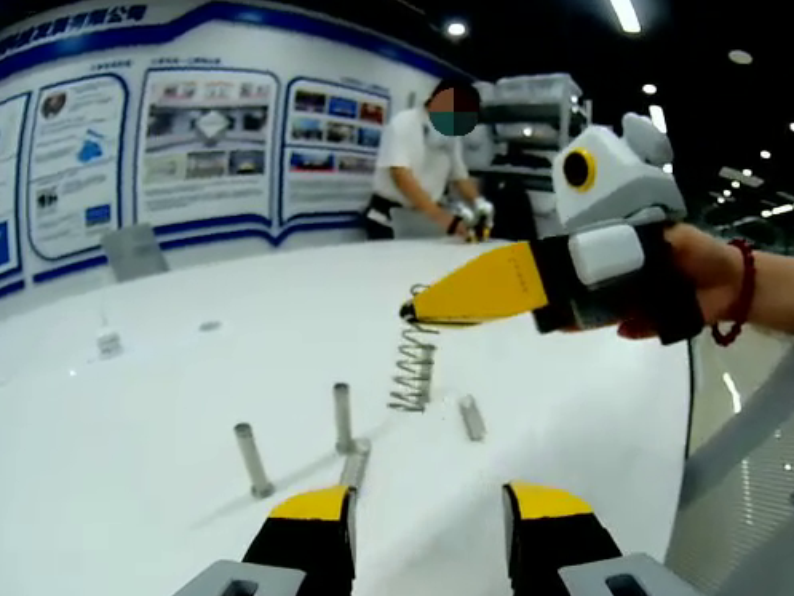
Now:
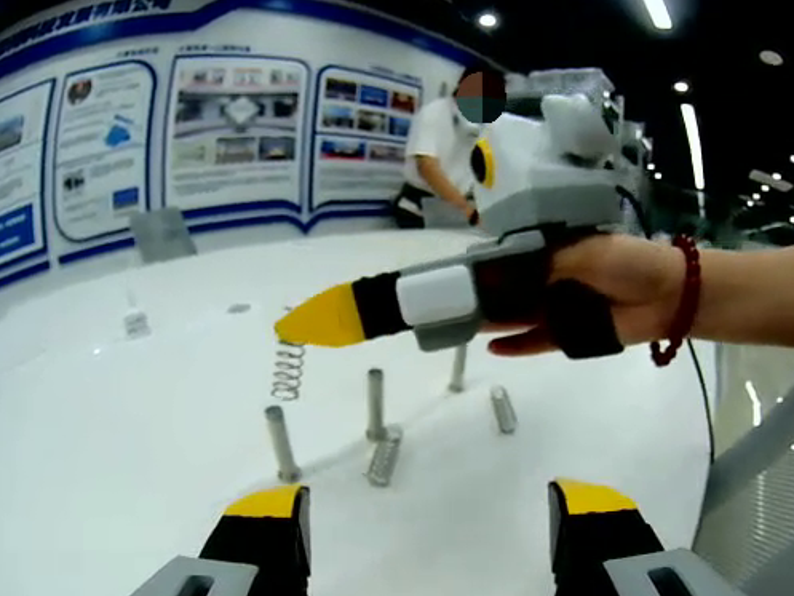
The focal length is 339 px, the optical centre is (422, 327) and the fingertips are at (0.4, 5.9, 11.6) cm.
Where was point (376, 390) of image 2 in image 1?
[343, 404]
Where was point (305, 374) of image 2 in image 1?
[273, 391]
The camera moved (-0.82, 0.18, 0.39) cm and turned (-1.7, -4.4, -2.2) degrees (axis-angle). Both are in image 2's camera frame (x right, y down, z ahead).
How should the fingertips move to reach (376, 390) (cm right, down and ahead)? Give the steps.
Same point in image 1: (343, 404)
Lens distortion: small
Corrected for the turn = (343, 404) rotated by (1.7, 4.4, 2.2) degrees = (368, 390)
Disparity in x = 368 - 376 = -8 px, too small to triangulate
Depth by eye ≈ 23.6 cm
Right of the camera ≈ -3.3 cm
Down from the camera ≈ 4.5 cm
From the fingertips = (right, down, depth) - fingertips = (-3.3, 4.5, 23.6) - (0.4, 5.9, 11.6) = (-3.7, -1.4, 12.0) cm
Between the fingers? no
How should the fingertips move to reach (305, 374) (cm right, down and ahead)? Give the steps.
Same point in image 1: (273, 391)
Lens distortion: small
Corrected for the turn = (273, 391) rotated by (1.7, 4.4, 2.2) degrees = (302, 374)
Disparity in x = 302 - 305 = -3 px, too small to triangulate
Depth by eye ≈ 32.9 cm
Right of the camera ≈ -11.8 cm
Down from the camera ≈ 4.8 cm
From the fingertips = (right, down, depth) - fingertips = (-11.8, 4.8, 32.9) - (0.4, 5.9, 11.6) = (-12.2, -1.1, 21.3) cm
Between the fingers? no
